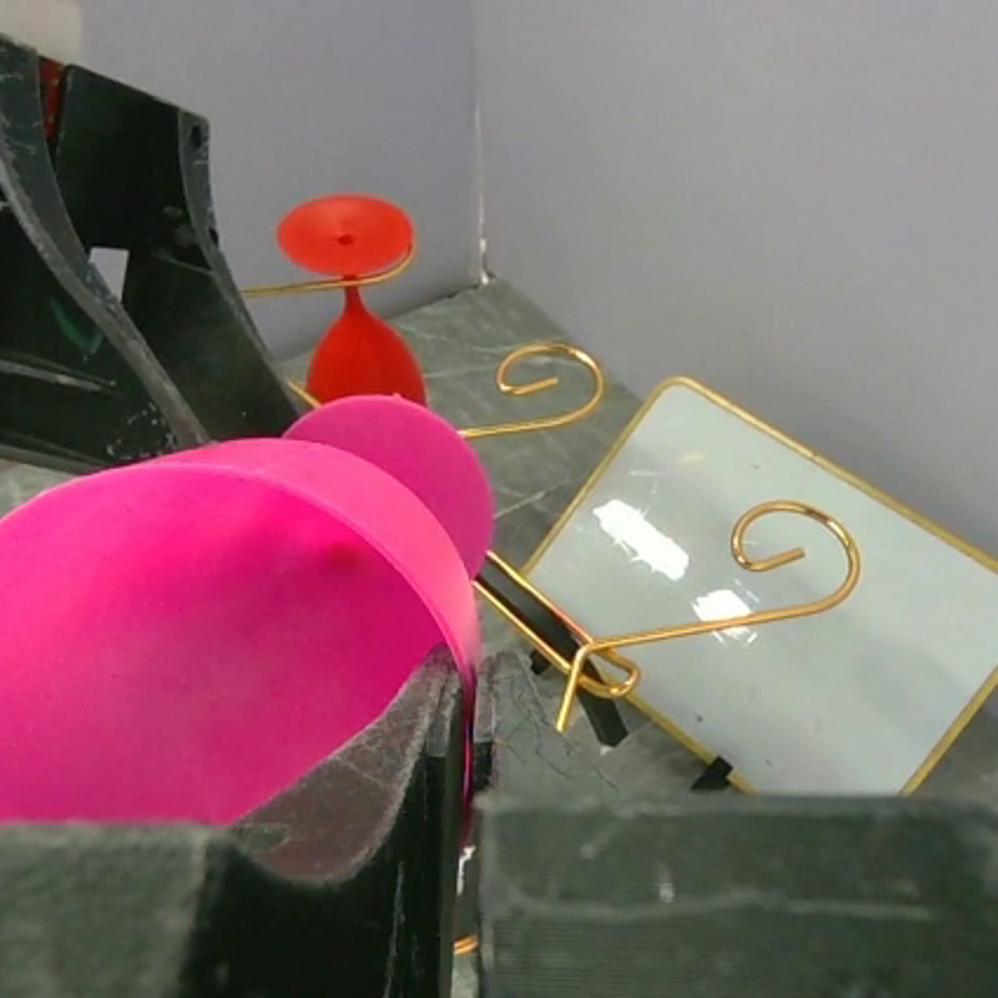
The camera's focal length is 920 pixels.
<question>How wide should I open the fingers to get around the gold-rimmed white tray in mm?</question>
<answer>about 296 millimetres</answer>
